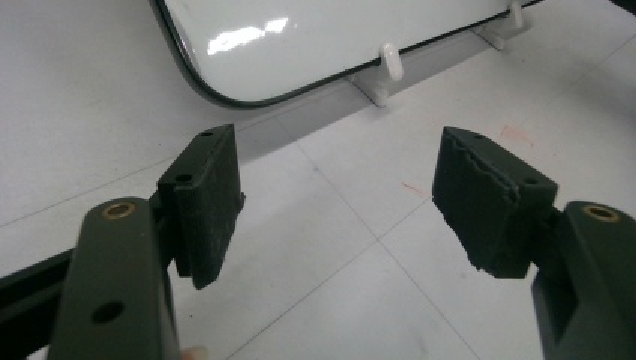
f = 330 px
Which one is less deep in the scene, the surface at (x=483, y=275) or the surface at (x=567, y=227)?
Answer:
The surface at (x=567, y=227).
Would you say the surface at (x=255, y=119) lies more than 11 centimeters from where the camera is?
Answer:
Yes.
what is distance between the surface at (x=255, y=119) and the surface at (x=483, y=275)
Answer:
15.0 centimeters.
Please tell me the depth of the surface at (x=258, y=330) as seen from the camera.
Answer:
12.9 centimeters.
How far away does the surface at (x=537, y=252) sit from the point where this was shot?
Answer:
7.8 centimeters.
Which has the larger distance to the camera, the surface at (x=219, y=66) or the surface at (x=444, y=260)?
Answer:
The surface at (x=444, y=260).
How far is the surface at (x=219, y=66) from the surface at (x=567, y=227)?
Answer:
13.5 centimeters.
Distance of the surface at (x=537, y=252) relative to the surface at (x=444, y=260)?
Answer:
9.4 centimeters.
